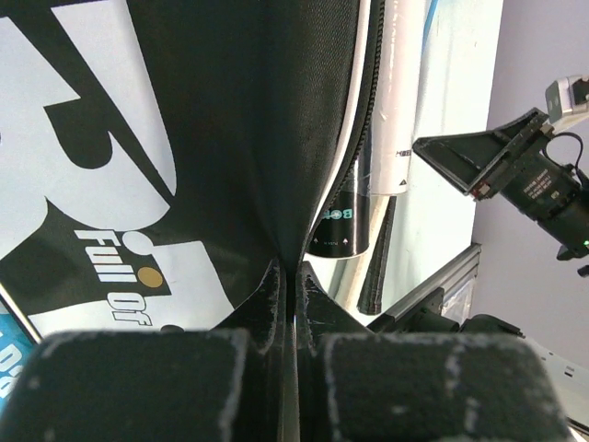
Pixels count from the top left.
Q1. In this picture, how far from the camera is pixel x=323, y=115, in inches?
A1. roughly 4.7 inches

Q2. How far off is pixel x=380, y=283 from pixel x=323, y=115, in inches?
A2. roughly 14.6 inches

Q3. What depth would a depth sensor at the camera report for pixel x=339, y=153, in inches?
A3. roughly 4.9 inches

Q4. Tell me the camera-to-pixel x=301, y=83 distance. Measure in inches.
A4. roughly 4.6 inches

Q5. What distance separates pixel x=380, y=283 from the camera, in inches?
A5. roughly 18.1 inches

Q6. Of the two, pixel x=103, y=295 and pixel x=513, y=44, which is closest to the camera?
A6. pixel x=103, y=295

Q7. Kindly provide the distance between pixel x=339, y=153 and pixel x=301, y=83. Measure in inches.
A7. roughly 1.0 inches

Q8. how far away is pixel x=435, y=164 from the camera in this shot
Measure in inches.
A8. roughly 15.6 inches

